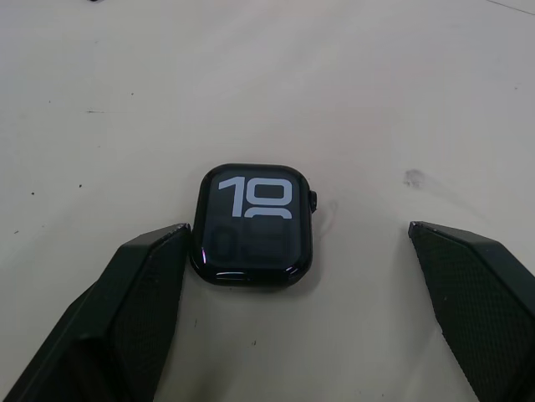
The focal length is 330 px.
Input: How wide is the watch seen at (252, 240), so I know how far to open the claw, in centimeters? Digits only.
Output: 3.2
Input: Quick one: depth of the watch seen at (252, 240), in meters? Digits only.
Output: 0.088
